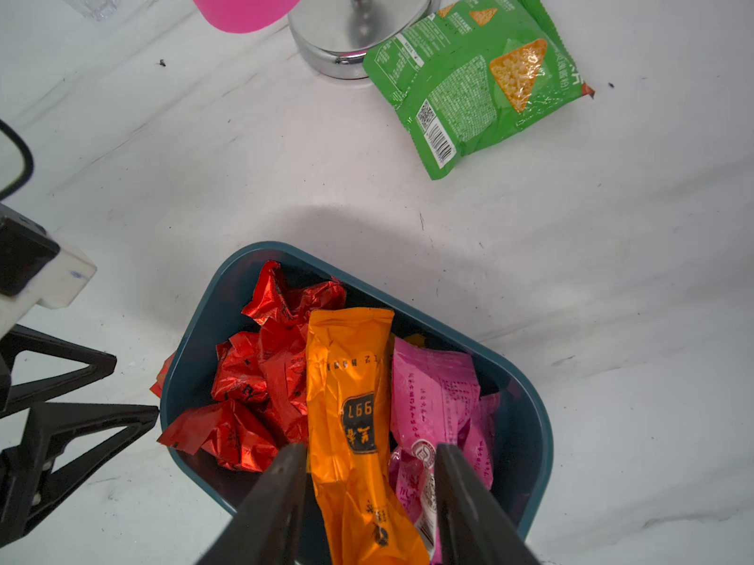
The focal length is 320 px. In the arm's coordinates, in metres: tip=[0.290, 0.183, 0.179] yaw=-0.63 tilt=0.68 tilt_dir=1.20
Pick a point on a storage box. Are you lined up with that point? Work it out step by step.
Storage box: at (189, 342)
Where the gripper would land if it went straight down: (403, 414)
Error right in the image ≈ -0.154 m
Error up in the image ≈ 0.035 m
Image right, in the arm's axes = (cos(yaw), sin(yaw)) = (cos(-0.63), sin(-0.63)) = (0.808, -0.589)
Image up, in the arm's axes = (-sin(yaw), cos(yaw)) = (0.589, 0.808)
Move = error right × image right + error up × image up = -0.154 × (0.808, -0.589) + 0.035 × (0.589, 0.808) = (-0.104, 0.119) m
Target = tip + move = (0.290, 0.183) + (-0.104, 0.119) = (0.186, 0.302) m
Length of the move = √((-0.104)² + 0.119²) = 0.158 m
Lined up (within 0.02 m)? 0.158 ≥ 0.02, so no
